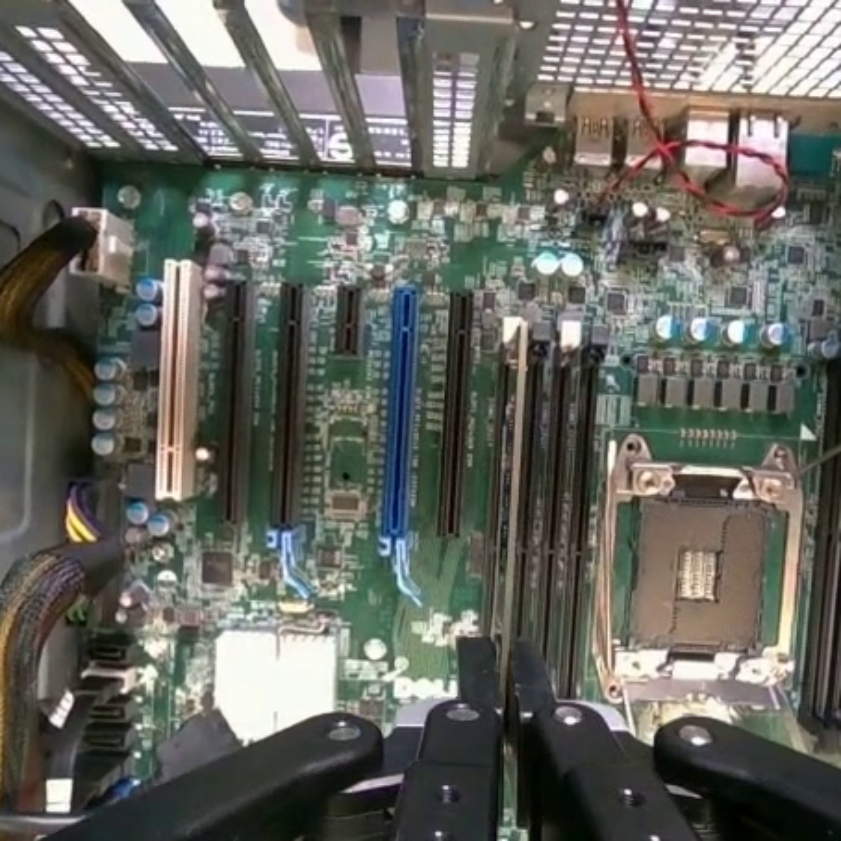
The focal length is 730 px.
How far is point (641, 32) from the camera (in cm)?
19.8
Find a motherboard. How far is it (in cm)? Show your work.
Pixel: (410, 415)
Edges: (99, 471), (823, 438)
Span in pixels = √((823 - 99)² + (471 - 438)²) = 725 px
Real span ≈ 27.4 cm
Depth = focal length · real span / span in pixels = 730 · 27.4 / 725 = 27.6 cm
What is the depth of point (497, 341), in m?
0.272
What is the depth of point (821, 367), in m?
0.274
